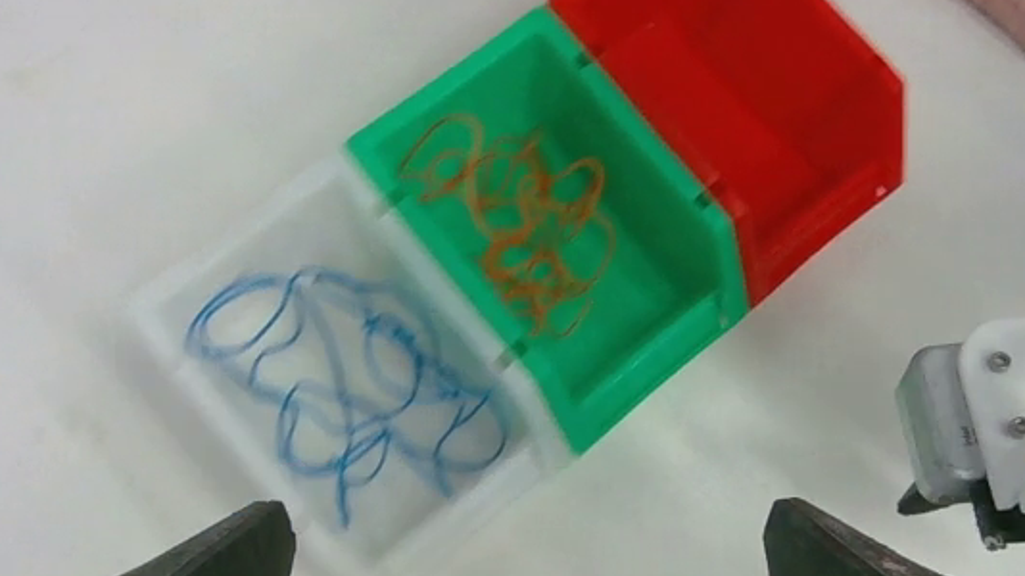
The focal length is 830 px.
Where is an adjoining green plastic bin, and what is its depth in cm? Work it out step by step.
Position in the image: (632, 379)
Edge pixels: (451, 69), (677, 367)
Size in the image = √((677 - 451)² + (367 - 69)²) = 374 px
Actual size ≈ 18.1 cm
Distance from the camera = focal length × actual size / size in the image = 830 × 18.1 / 374 = 40.2 cm
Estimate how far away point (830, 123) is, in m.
0.457
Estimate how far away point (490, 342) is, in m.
0.372
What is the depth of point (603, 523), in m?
0.444
